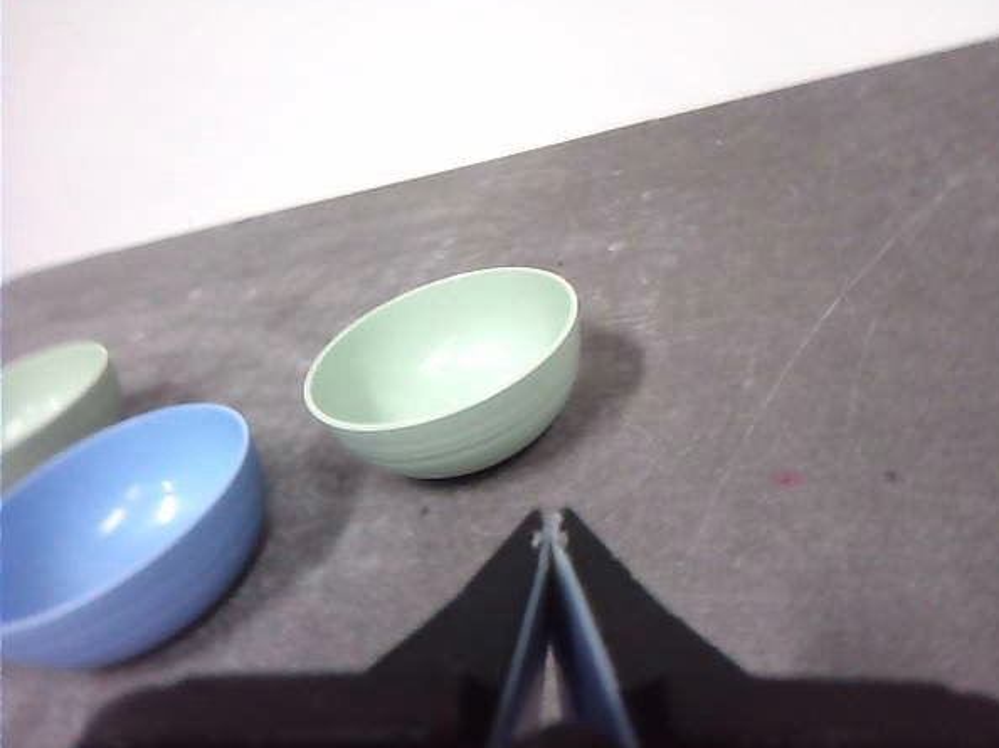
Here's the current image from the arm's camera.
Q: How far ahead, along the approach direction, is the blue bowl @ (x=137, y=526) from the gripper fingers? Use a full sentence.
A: To be level with the blue bowl @ (x=137, y=526), the gripper must still advance 8 in.
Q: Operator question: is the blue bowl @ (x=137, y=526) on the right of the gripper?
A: no
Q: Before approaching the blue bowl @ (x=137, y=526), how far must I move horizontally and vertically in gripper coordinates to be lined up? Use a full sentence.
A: To line the gripper up with the blue bowl @ (x=137, y=526) in its own frame, it should move 8 in left and 5 in down.
